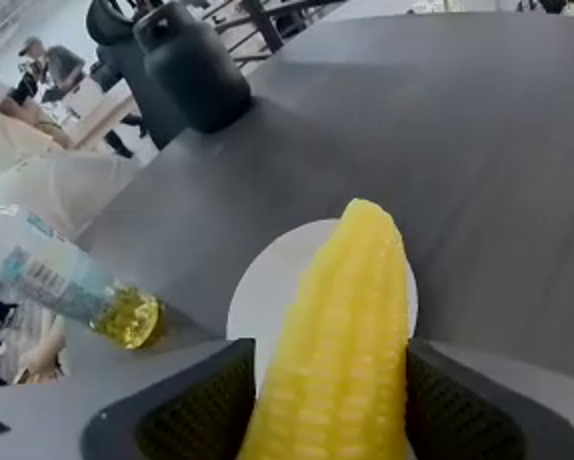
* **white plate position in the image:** (267,287)
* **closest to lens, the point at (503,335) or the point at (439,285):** point at (503,335)
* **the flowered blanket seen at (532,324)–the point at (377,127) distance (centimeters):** Can't see any flowered blanket.
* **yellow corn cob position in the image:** (327,455)
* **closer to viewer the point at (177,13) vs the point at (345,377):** point at (345,377)
